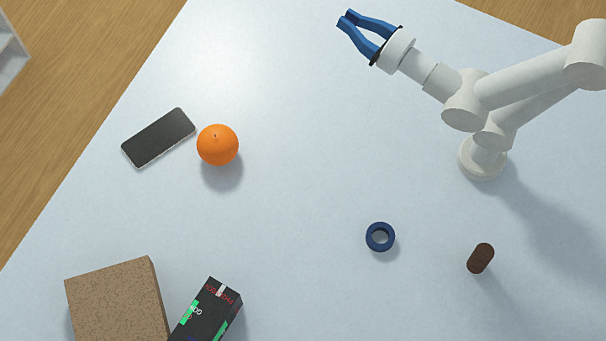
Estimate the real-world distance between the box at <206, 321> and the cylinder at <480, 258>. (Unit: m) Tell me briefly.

Estimated: 0.48 meters.

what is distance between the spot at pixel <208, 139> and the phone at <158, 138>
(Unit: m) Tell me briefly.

Looks like 0.13 meters.

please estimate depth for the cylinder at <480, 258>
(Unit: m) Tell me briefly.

Depth: 1.36 meters.

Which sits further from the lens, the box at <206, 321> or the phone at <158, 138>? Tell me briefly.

The phone is farther.

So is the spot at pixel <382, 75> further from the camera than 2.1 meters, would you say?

no

